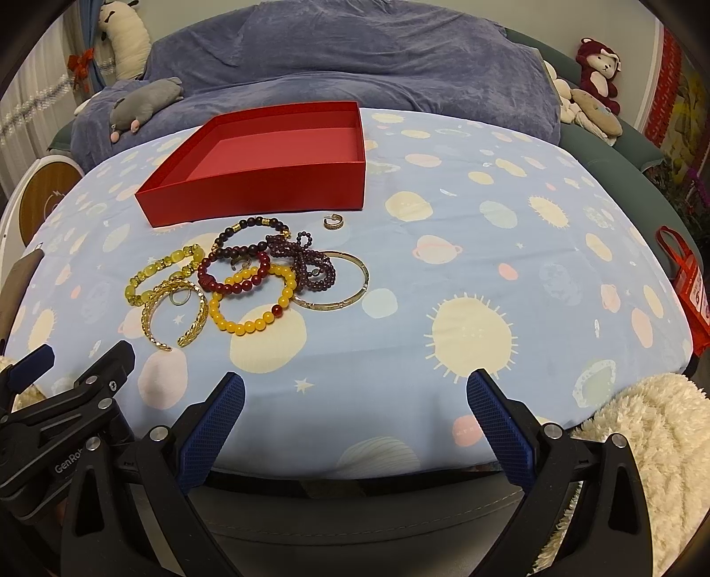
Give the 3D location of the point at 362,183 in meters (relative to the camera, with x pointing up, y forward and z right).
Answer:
(0.099, 0.224, 0.005)

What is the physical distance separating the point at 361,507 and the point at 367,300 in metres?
0.13

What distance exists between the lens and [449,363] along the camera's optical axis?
0.16 metres

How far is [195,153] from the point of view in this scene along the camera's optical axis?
307mm

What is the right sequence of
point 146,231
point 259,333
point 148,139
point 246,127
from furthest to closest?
1. point 148,139
2. point 246,127
3. point 146,231
4. point 259,333

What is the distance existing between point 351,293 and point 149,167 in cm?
45.9

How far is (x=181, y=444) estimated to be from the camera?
2.37 inches

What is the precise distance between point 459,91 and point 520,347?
110.3 centimetres

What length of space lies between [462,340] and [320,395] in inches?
3.83

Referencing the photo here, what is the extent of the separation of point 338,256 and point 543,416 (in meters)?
0.19

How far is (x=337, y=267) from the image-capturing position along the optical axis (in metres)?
0.21

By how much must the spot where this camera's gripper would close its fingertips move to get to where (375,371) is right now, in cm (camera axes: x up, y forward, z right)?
(-0.7, 3.1, 1.0)

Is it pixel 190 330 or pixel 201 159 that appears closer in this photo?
pixel 190 330

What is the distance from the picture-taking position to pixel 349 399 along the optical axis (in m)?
0.15

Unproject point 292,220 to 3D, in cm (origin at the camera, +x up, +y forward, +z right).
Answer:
(7.2, 24.0, -5.8)

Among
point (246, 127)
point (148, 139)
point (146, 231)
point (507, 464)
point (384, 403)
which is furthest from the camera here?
point (148, 139)

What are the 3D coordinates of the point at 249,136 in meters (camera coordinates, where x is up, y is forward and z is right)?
(0.269, 0.372, -0.177)

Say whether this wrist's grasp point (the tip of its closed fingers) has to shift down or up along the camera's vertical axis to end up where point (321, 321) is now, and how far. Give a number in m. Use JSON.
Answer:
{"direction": "up", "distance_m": 0.022}

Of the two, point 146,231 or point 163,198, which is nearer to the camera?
point 163,198

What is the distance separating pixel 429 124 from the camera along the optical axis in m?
0.42

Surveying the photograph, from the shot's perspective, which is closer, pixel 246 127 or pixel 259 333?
pixel 259 333

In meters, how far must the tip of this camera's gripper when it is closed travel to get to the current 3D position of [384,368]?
0.04

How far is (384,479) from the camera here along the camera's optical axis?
0.13 metres

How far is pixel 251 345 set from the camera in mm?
168

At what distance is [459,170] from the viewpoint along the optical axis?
312 mm

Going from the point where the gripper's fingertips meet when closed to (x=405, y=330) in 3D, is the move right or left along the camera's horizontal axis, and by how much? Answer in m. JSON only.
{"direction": "right", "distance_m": 0.031}

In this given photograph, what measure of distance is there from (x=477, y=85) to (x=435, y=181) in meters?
1.03
